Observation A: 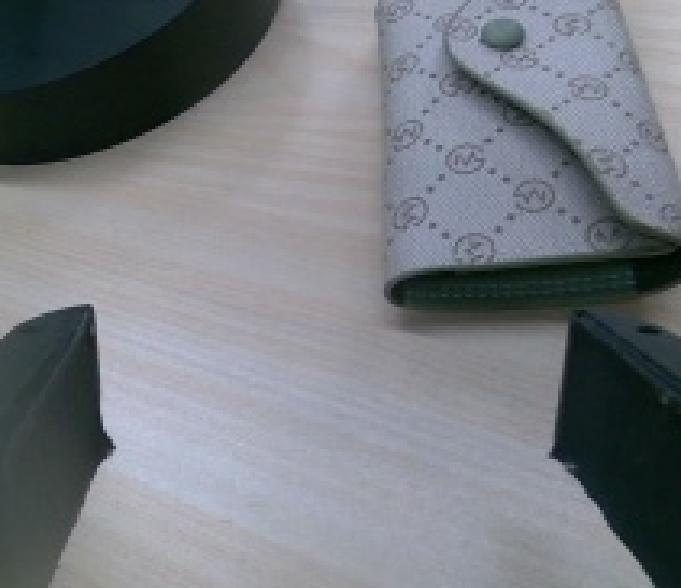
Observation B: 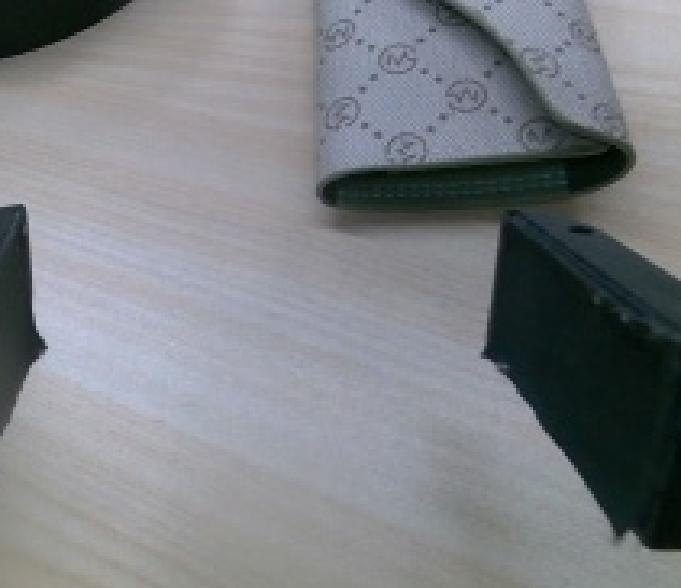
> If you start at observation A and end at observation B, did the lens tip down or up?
down
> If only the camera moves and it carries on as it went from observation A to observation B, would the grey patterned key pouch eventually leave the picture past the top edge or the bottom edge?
the top edge
